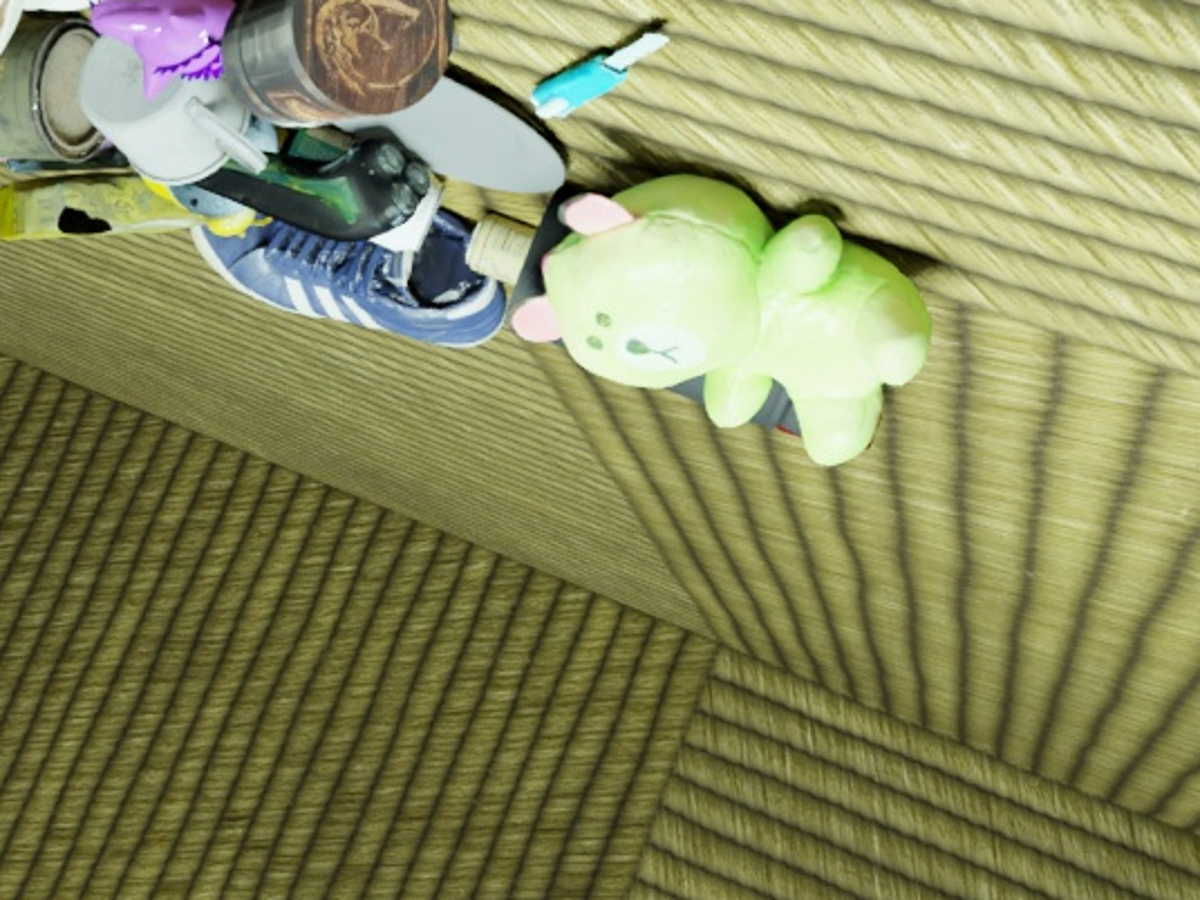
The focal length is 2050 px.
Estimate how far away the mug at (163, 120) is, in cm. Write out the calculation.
Edges: (79, 87), (266, 160)
Physical size across the line of sight ≈ 11.7 cm
Size in the image = √((266 - 79)² + (160 - 87)²) = 201 px
Depth = focal length × physical size / size in the image = 2050 × 11.7 / 201 = 119.3 cm
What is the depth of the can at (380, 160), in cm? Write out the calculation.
Edges: (296, 132), (431, 227)
Physical size across the line of sight ≈ 10.2 cm
Size in the image = √((431 - 296)² + (227 - 132)²) = 165 px
Depth = focal length × physical size / size in the image = 2050 × 10.2 / 165 = 126.7 cm
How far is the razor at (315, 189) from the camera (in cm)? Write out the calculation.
Edges: (199, 190), (405, 150)
Physical size across the line of sight ≈ 12.4 cm
Size in the image = √((405 - 199)² + (190 - 150)²) = 210 px
Depth = focal length × physical size / size in the image = 2050 × 12.4 / 210 = 121.0 cm
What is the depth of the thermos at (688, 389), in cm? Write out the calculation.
Edges: (507, 293), (797, 419)
Physical size across the line of sight ≈ 17.8 cm
Size in the image = √((797 - 507)² + (419 - 293)²) = 316 px
Depth = focal length × physical size / size in the image = 2050 × 17.8 / 316 = 115.5 cm
